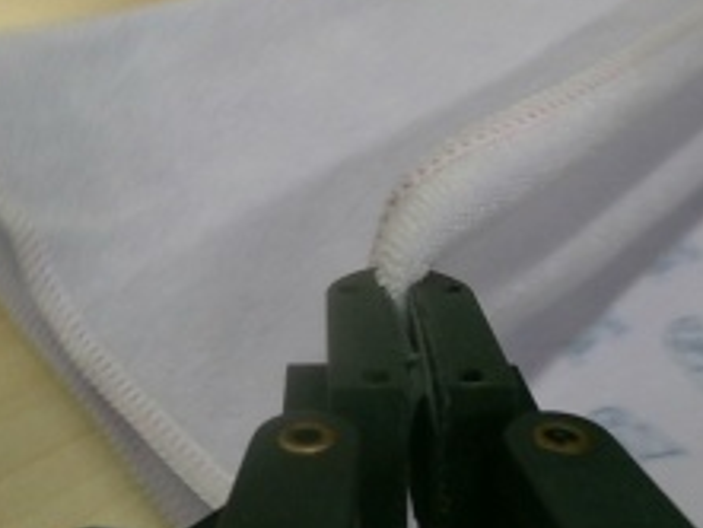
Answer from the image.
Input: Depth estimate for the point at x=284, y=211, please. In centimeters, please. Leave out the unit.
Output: 20.2
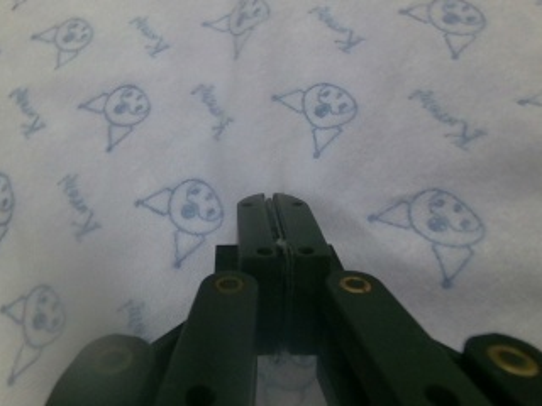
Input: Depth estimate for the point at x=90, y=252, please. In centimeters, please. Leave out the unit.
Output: 12.9
